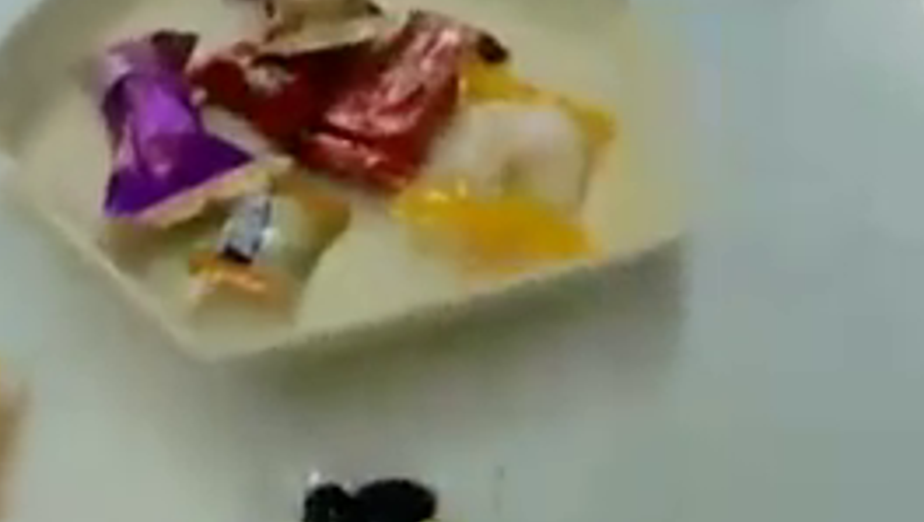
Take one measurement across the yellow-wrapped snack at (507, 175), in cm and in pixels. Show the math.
Actual size ≈ 4.1 cm
Opposite edges: (439, 146), (580, 206)
Size in pixels = √((580 − 439)² + (206 − 146)²) = 153 px
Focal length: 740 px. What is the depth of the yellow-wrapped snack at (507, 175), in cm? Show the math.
Depth = focal length × actual size / size in pixels = 740 × 4.1 / 153 = 19.8 cm
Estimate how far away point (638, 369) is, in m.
0.177
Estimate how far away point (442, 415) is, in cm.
16.6
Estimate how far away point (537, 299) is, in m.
0.189
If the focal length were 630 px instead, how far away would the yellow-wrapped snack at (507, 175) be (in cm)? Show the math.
Depth = focal length × actual size / size in pixels = 630 × 4.1 / 153 = 16.9 cm
